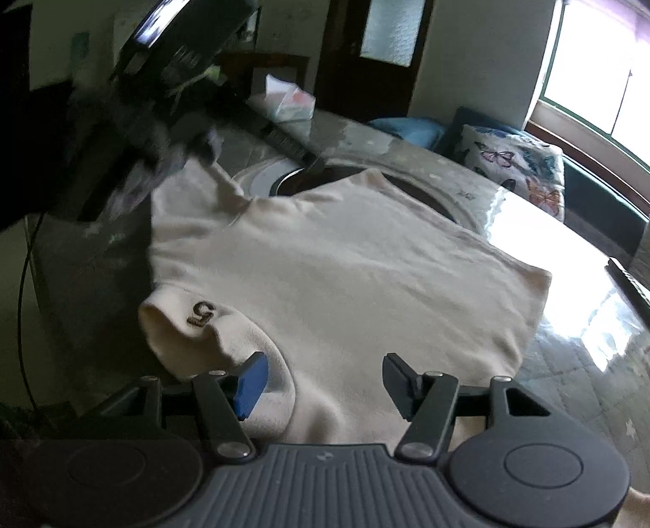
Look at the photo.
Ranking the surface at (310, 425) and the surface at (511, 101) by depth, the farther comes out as the surface at (511, 101).
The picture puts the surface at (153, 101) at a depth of 5.5in.
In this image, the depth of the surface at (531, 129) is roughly 65.0in.
